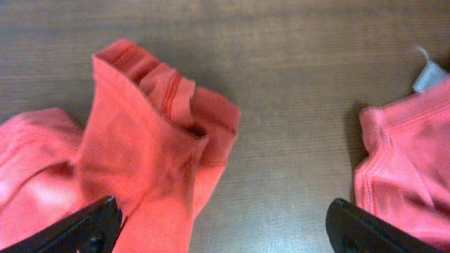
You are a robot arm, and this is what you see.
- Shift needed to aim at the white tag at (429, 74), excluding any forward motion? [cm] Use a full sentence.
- The in-plane displacement between the gripper axis and the white tag at (429, 74) amounts to 17 centimetres right and 3 centimetres up.
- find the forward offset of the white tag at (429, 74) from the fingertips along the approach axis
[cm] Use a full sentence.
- To be level with the white tag at (429, 74), the gripper must still advance 12 centimetres.
